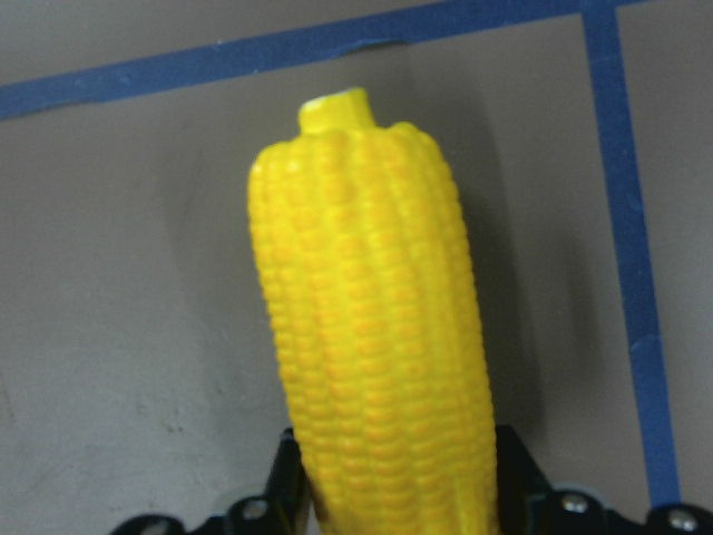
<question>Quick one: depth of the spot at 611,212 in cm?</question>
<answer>15.4 centimeters</answer>
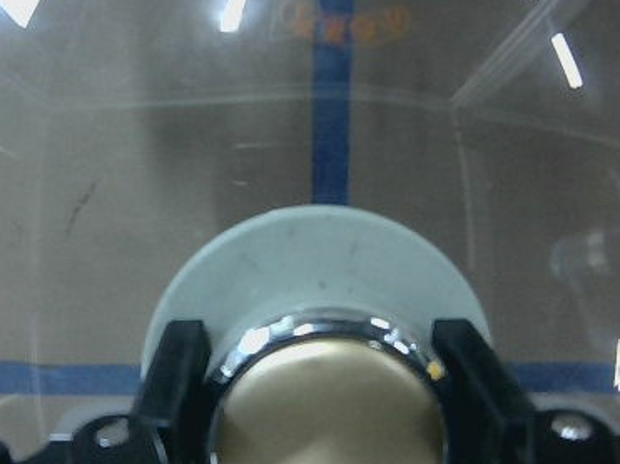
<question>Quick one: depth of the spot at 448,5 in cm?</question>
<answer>18.6 centimeters</answer>
